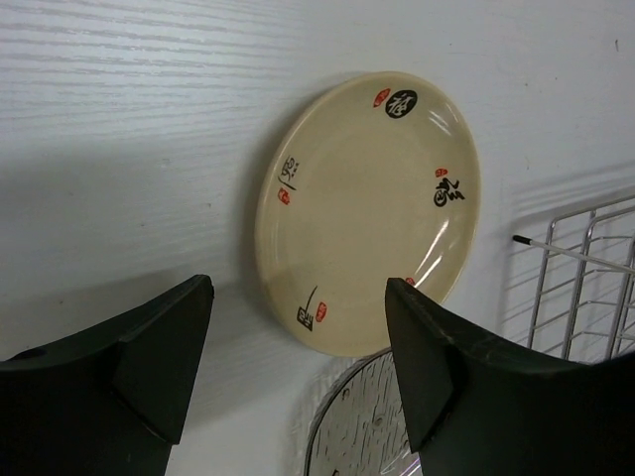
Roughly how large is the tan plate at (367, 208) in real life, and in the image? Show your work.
True span ≈ 15.0 cm
Edges: (312, 348), (422, 79)
Span in the image = √((422 - 312)² + (348 - 79)²) = 291 px
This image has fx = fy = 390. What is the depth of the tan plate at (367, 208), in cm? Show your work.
Distance from the camera = focal length × true span / span in the image = 390 × 15.0 / 291 = 20.1 cm
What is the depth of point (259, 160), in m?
0.180
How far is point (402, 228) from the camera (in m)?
0.238
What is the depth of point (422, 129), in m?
0.222
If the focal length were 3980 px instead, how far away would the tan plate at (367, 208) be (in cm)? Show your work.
Distance from the camera = focal length × true span / span in the image = 3980 × 15.0 / 291 = 205.2 cm
